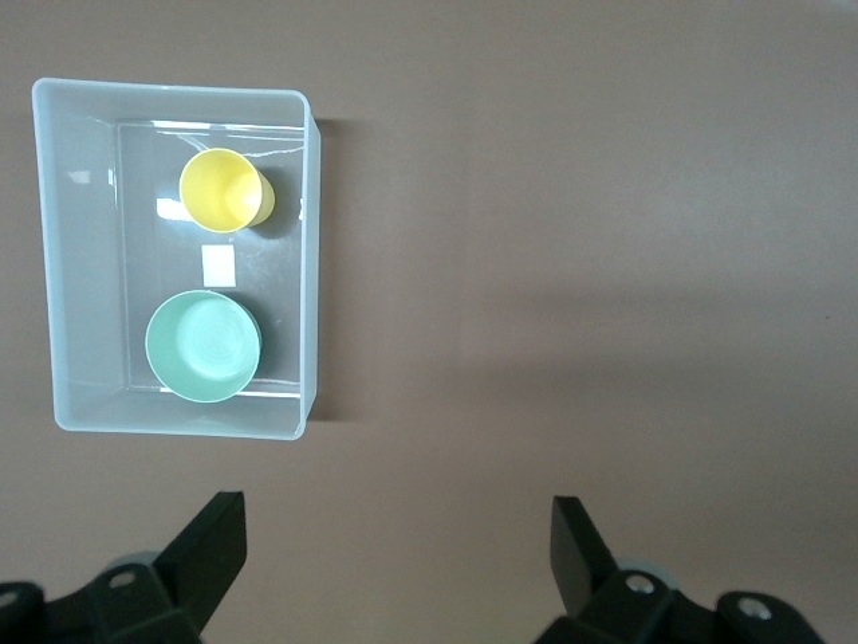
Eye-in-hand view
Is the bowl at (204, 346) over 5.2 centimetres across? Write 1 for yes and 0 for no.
1
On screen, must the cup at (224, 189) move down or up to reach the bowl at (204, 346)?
down
